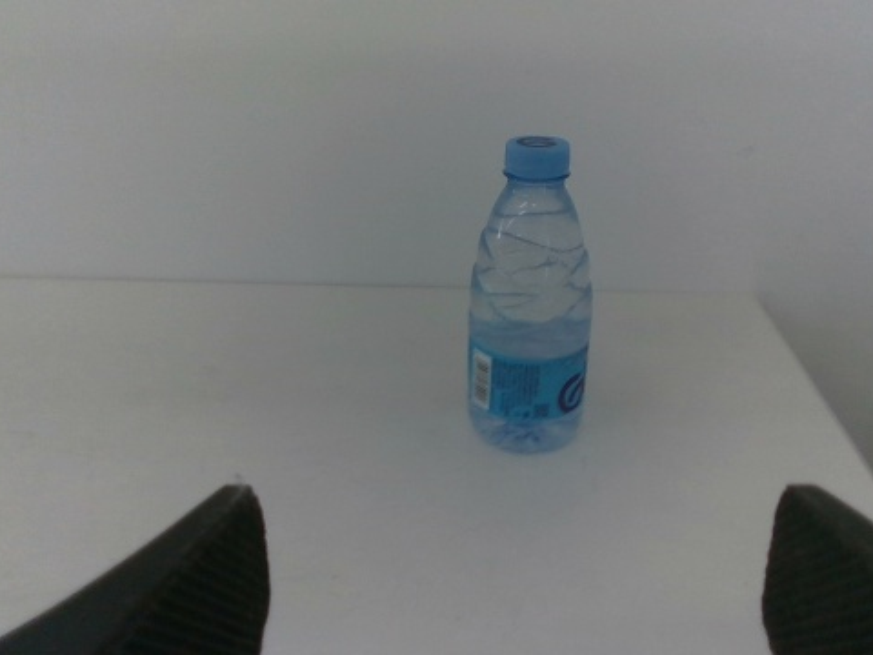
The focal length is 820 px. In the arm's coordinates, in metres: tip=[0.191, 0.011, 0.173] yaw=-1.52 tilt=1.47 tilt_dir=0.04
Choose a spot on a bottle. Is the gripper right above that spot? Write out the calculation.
Bottle: pixel (530, 275)
Where the gripper would land: below the picture
Offset right in the picture: about 0.023 m
Offset up in the picture: about 0.284 m
Picture right, in the arm's axes = (cos(yaw), sin(yaw)) = (cos(-1.52), sin(-1.52)) = (0.051, -0.999)
Picture up, in the arm's axes = (-sin(yaw), cos(yaw)) = (0.999, 0.051)
Move = offset right * picture right + offset up * picture up = 0.023 * (0.051, -0.999) + 0.284 * (0.999, 0.051) = (0.285, -0.008) m
Goal = tip + move = (0.191, 0.011) + (0.285, -0.008) = (0.476, 0.003) m
Distance to move = sqrt(0.285^2 + (-0.008)^2) = 0.285 m
Lined up (within 0.02 m)? 0.285 >= 0.02, so no
